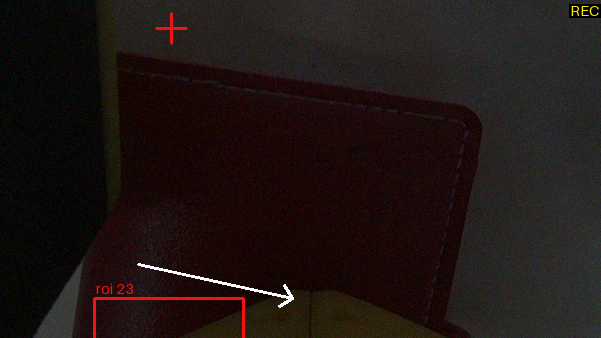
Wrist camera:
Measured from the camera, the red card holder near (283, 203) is 9.5 cm away.
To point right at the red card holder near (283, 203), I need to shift 0.5 cm to the left and 1.9 cm up.
